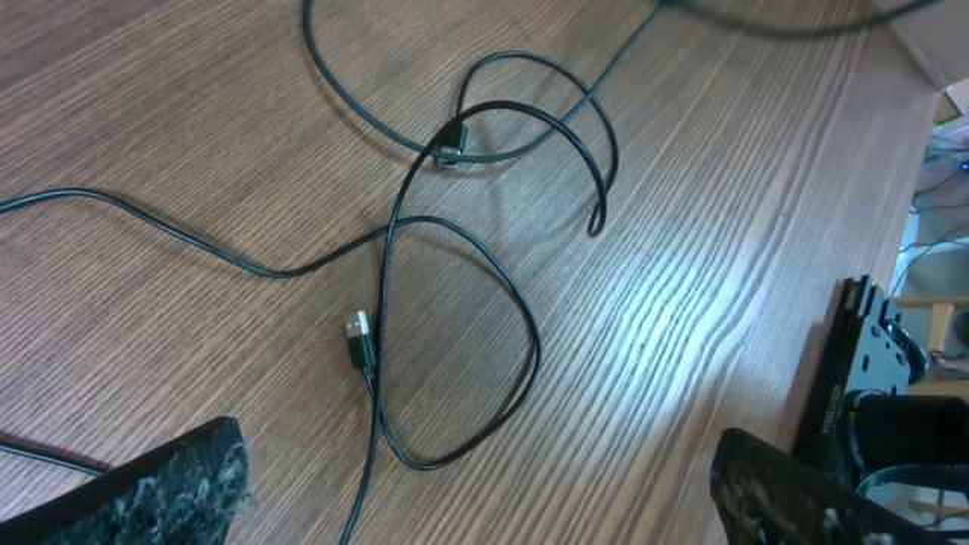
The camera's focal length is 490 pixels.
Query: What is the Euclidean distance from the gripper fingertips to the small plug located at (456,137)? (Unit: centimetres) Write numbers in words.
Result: Twenty-four centimetres.
